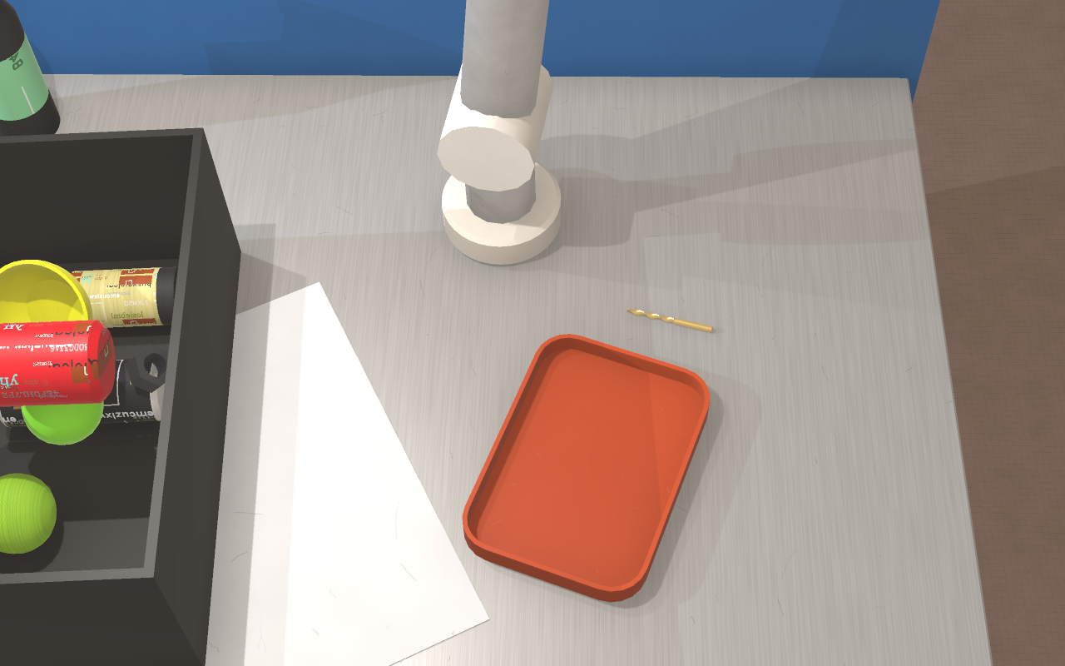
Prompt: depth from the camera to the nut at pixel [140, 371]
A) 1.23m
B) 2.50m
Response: A

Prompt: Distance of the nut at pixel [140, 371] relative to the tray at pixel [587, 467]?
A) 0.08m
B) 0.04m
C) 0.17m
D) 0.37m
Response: D

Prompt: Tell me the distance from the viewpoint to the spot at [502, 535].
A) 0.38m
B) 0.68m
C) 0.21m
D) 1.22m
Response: D

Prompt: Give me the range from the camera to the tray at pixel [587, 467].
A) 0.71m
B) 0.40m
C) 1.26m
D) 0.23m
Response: C

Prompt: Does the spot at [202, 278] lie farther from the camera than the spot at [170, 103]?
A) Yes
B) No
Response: B

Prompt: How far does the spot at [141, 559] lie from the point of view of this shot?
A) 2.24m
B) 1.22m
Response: B

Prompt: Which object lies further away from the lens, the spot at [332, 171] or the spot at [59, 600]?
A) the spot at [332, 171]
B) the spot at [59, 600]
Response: A

